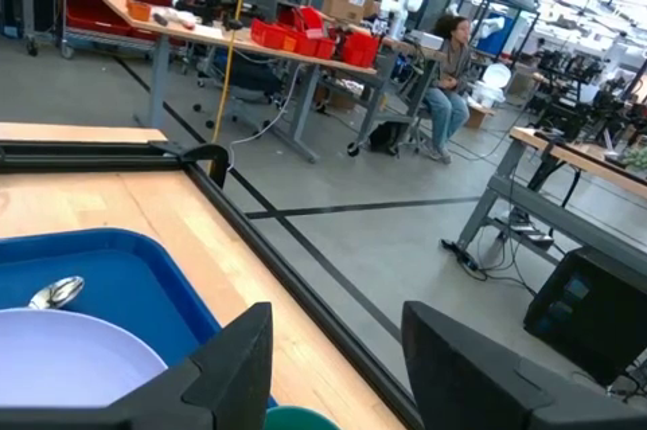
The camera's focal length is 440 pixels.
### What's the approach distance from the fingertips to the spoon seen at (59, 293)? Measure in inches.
11.2

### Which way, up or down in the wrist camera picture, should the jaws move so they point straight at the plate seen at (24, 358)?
down

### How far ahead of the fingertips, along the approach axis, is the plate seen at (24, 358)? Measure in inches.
8.1

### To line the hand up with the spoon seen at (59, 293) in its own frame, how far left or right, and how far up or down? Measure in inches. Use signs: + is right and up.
-9.5, -5.5

